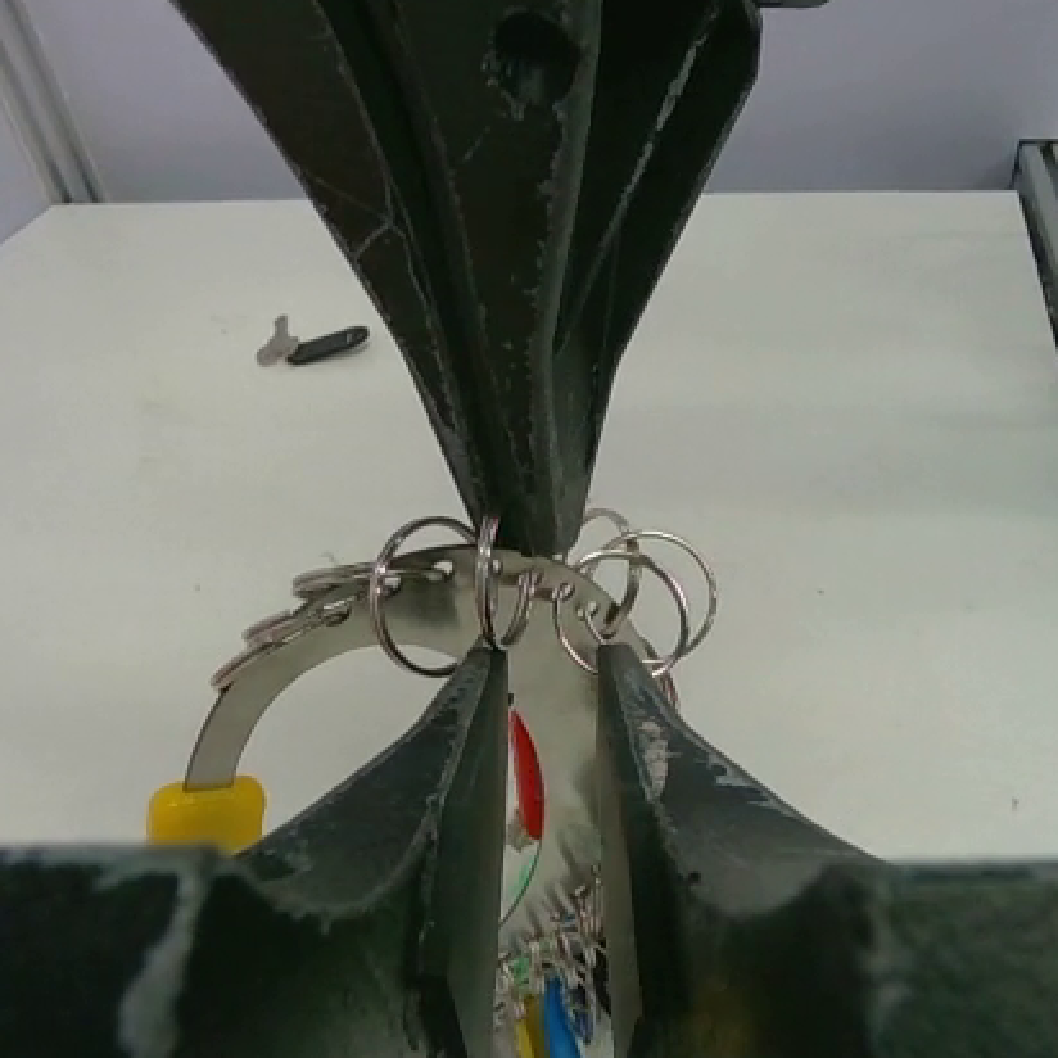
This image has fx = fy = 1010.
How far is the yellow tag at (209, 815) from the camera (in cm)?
13.9
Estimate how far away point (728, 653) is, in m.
0.36
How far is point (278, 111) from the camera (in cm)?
9.9
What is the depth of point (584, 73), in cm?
8.8
